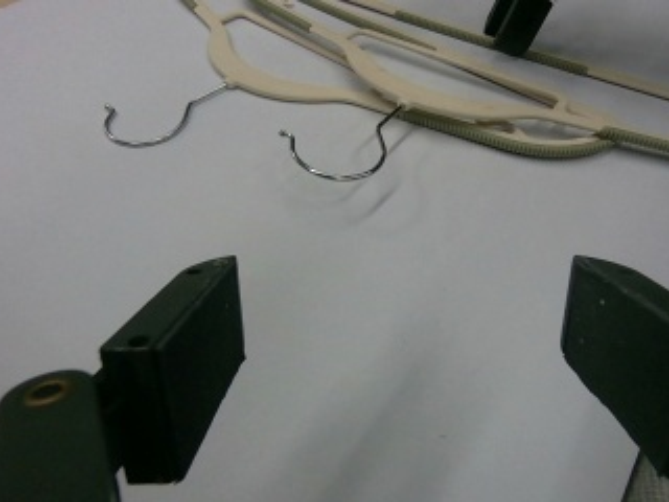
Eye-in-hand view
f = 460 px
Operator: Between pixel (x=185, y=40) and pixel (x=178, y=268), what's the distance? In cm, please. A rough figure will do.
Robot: ~21 cm
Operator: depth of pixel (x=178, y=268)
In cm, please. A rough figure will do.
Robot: 21 cm or so.
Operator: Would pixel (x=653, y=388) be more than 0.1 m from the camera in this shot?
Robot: No.
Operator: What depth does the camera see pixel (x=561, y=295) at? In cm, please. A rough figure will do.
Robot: It's about 19 cm away.
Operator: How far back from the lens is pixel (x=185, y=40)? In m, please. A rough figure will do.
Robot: 0.34 m, roughly.
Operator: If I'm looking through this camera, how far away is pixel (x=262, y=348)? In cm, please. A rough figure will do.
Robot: 18 cm.
